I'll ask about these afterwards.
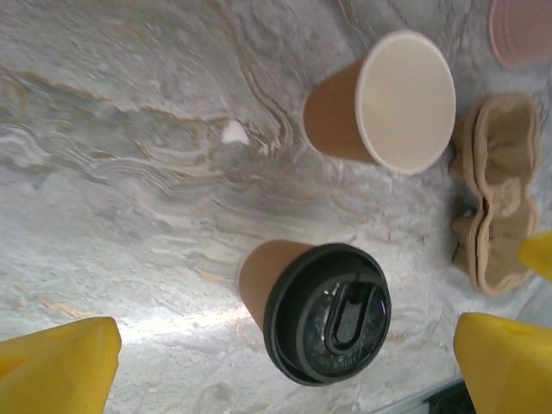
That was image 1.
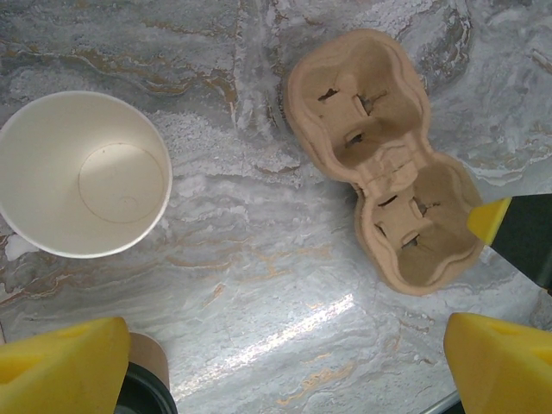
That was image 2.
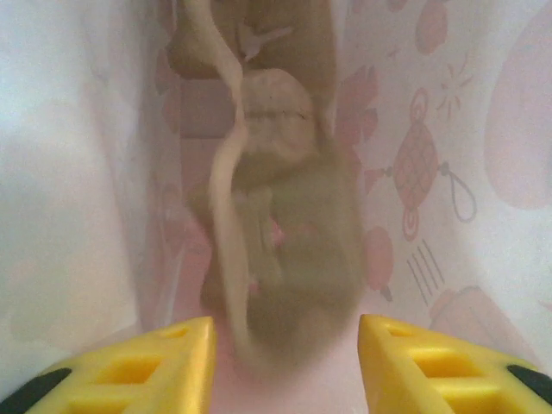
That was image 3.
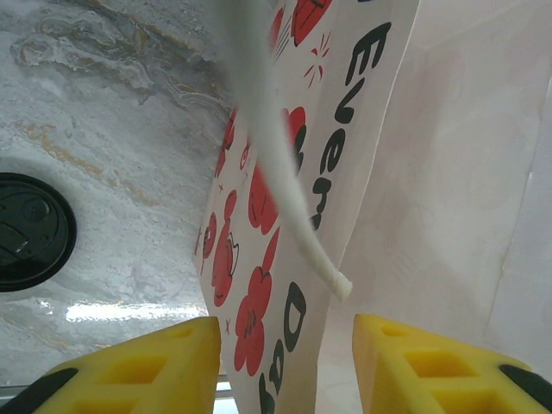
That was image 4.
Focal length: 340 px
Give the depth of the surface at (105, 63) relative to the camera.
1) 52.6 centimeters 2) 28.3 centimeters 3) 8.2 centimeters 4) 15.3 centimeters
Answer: 2)
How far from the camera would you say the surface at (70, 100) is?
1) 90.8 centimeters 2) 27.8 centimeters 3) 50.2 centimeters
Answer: 2)
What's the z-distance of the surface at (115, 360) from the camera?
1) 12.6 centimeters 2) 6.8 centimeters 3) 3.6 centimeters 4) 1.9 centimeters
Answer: 2)
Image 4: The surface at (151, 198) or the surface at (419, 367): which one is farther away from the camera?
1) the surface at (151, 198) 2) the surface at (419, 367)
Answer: 1)
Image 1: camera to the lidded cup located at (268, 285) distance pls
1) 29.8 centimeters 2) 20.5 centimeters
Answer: 2)
